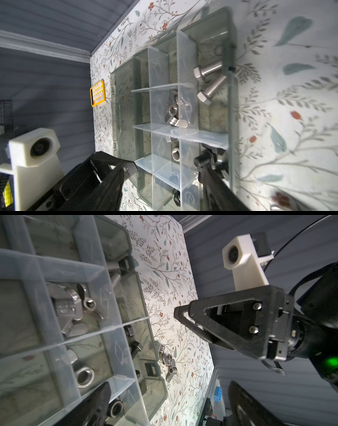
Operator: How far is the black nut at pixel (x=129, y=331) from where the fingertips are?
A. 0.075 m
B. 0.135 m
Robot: B
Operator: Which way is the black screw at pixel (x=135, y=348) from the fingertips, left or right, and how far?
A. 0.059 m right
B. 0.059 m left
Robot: B
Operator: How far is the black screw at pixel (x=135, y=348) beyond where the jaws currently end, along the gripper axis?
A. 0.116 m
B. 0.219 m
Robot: A
